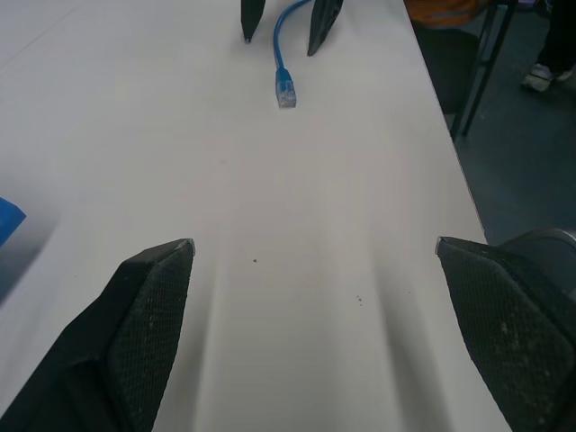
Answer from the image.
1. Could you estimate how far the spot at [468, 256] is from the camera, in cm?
approximately 8.5 cm
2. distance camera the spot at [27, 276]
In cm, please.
approximately 16.9 cm
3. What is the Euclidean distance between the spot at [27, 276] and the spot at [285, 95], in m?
approximately 0.181 m
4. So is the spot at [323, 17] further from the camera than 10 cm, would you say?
yep
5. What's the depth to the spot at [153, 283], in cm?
approximately 7.3 cm
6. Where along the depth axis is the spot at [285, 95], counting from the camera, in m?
approximately 0.239 m
